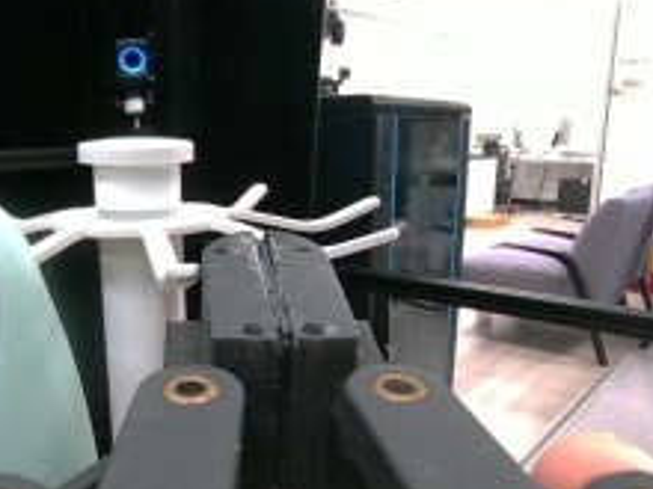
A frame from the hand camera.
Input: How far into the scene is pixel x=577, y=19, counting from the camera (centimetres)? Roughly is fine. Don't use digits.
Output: Four hundred forty-three centimetres.
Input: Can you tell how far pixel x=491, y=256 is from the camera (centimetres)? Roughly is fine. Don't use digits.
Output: Three hundred thirty-six centimetres.
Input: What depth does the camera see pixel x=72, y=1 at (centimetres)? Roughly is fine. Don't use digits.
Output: One hundred twenty-three centimetres.
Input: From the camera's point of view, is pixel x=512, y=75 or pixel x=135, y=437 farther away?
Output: Pixel x=512, y=75.
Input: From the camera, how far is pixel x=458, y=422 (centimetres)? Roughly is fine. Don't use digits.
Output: Seven centimetres.
